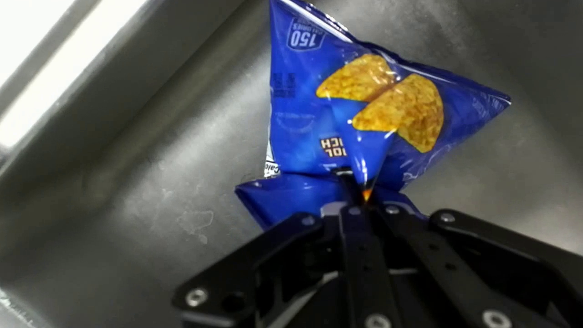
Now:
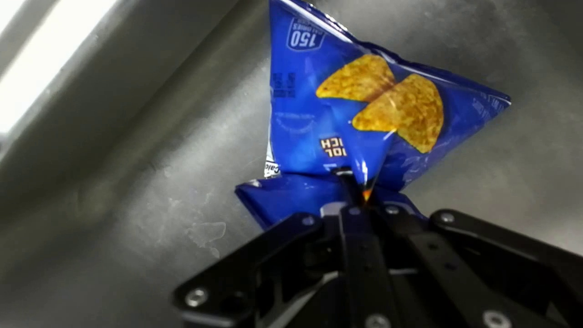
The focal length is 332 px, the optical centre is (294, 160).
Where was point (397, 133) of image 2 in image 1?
moved
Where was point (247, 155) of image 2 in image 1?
[234, 150]
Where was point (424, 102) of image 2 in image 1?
moved
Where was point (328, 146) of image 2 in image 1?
moved
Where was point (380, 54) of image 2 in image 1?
on the gripper
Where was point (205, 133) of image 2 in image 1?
[196, 130]
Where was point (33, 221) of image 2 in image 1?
[44, 202]
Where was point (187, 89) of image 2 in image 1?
[182, 90]
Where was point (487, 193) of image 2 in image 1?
[443, 186]
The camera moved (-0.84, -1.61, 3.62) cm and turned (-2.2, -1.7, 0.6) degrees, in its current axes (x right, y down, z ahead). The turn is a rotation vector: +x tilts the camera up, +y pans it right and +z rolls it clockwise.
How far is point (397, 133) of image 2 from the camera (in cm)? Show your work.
Match in image 1: it moved, so can't triangulate
Depth by eye ≈ 13.6 cm
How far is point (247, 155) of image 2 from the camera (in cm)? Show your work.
Match in image 1: (234, 150)
Lens distortion: small
Corrected for the turn = (234, 150) rotated by (2.2, 1.7, -0.6) degrees = (244, 138)
Disparity in y = 138 - 155 = -17 px
Pixels from centre = 138 - 160 = -22 px
Depth = (focal length * move down - pixels from centre * move ahead) / disparity = (332 * (-1.61) - (-22) * 3.62) / (-17) = (-534.52 - (-79.64)) / (-17) = -454.88 / (-17) = 26.8 cm
